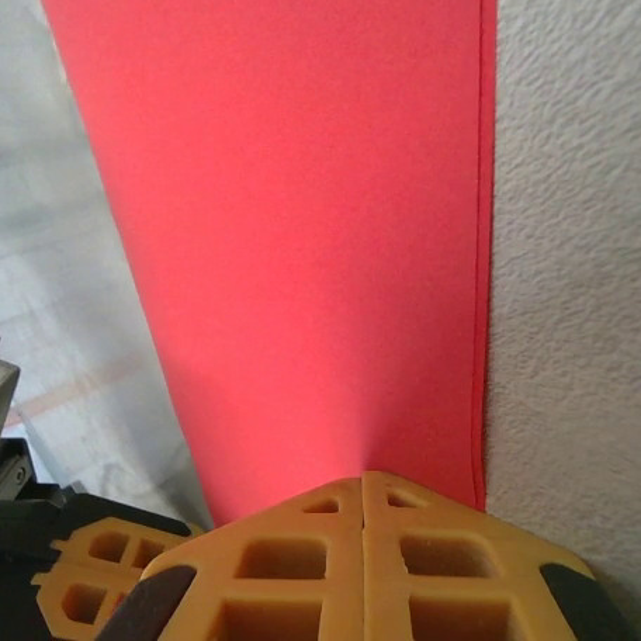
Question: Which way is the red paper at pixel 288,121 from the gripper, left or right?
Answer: Left

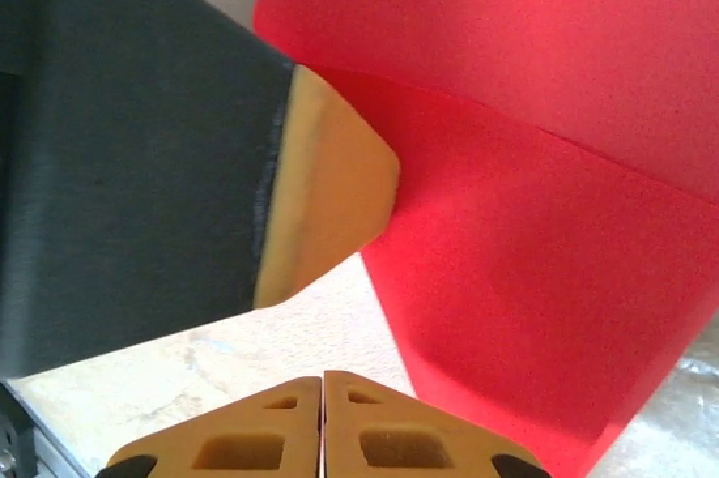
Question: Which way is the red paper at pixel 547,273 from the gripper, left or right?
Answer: Right

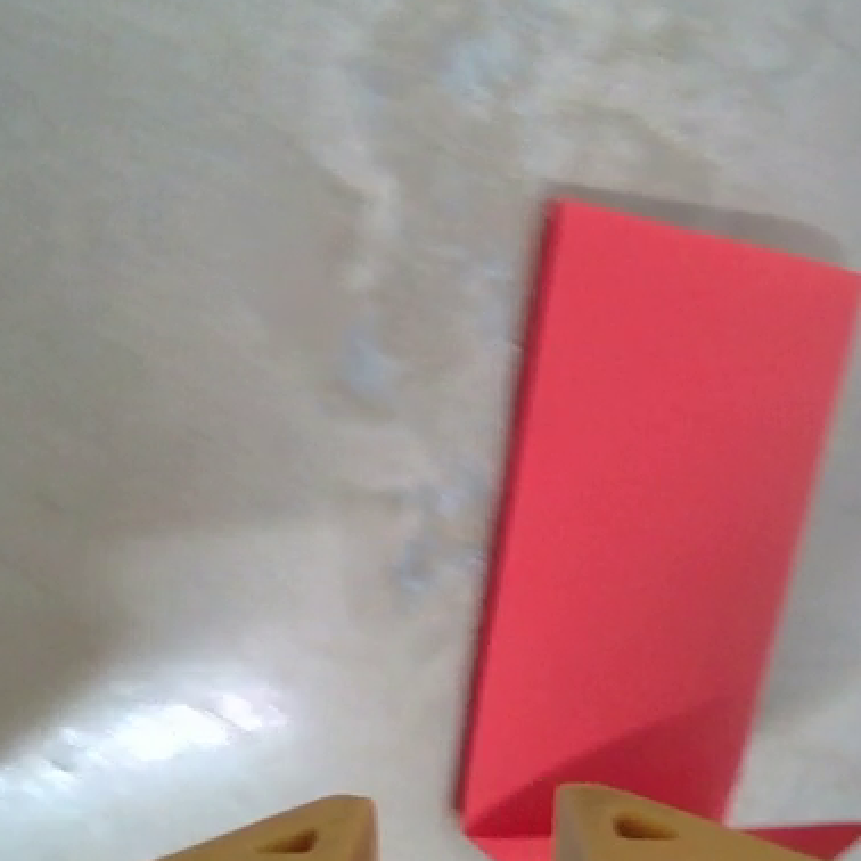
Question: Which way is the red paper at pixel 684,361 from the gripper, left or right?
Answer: Right

